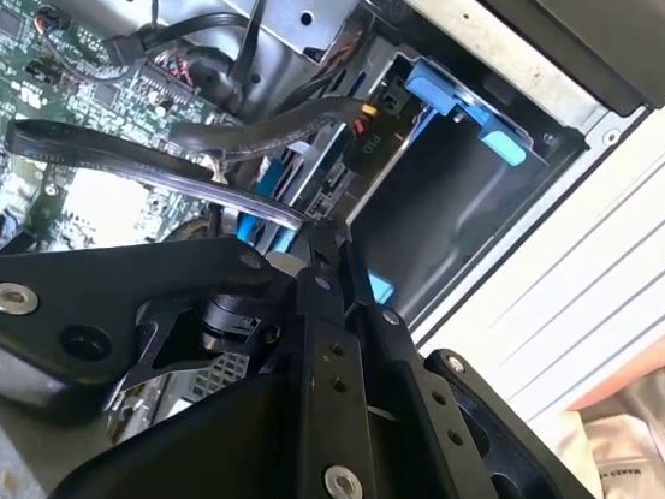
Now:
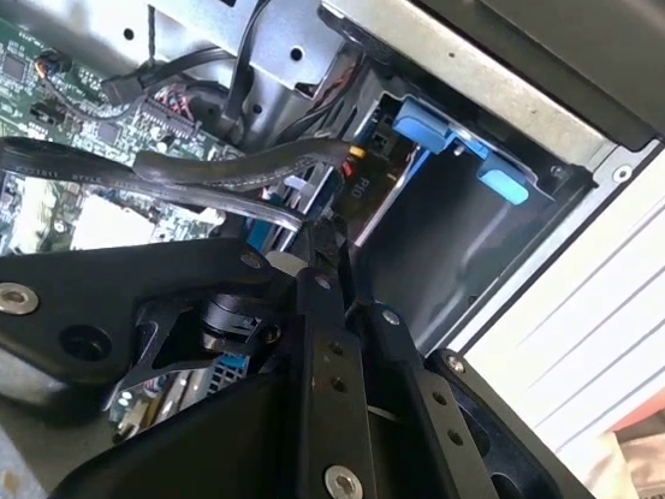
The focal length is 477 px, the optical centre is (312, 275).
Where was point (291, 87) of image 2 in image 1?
[299, 51]
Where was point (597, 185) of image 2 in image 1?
[588, 148]
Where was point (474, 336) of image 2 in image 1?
[464, 295]
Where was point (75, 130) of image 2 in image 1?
[71, 91]
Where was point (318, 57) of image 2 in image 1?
[326, 22]
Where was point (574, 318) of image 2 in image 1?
[548, 296]
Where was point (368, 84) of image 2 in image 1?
[377, 49]
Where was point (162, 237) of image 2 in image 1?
[156, 204]
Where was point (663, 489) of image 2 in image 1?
[621, 466]
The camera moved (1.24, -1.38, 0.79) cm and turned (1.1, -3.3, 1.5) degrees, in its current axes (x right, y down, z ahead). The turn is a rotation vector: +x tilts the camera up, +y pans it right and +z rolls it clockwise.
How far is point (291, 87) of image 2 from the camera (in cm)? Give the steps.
Same point in image 1: (299, 51)
Lens distortion: small
Corrected for the turn = (299, 51) rotated by (-1.1, 3.3, -1.5) degrees = (321, 62)
Disparity in x = 321 - 291 = 30 px
Pixels from centre = 321 - 312 = 9 px
Depth = (focal length · move right - pixels from centre · move ahead) / disparity = (477 · 1.24 - 9 · 0.79) / 30 = (591.48 - 7.11) / 30 = 584.37 / 30 = 19.5 cm
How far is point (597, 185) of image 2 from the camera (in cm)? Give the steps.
Same point in image 1: (588, 148)
Lens distortion: small
Corrected for the turn = (588, 148) rotated by (-1.1, 3.3, -1.5) degrees = (621, 146)
Disparity in y = 146 - 185 = -39 px
Pixels from centre = 146 - 275 = -129 px
Depth = (focal length · move down - pixels from centre · move ahead) / disparity = (477 · (-1.38) - (-129) · 0.79) / (-39) = (-658.26 - (-101.91)) / (-39) = -556.35 / (-39) = 14.3 cm
